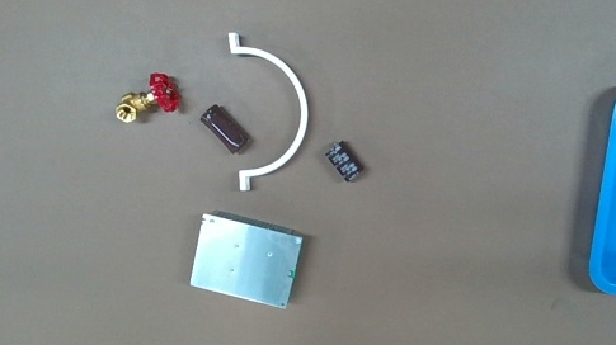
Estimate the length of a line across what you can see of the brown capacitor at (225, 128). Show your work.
Actual span ≈ 6.5 cm
Opposite edges: (207, 110), (243, 147)
Apparent span = √((243 - 207)² + (147 - 110)²) = 52 px
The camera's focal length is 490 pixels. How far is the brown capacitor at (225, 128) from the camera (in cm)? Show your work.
Distance from the camera = focal length × actual span / apparent span = 490 × 6.5 / 52 = 61.2 cm
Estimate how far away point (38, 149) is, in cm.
66.6
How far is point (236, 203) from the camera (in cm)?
65.9
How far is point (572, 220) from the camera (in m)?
0.632
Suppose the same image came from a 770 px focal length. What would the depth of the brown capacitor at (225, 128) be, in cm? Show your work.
Distance from the camera = focal length × actual span / apparent span = 770 × 6.5 / 52 = 96.2 cm
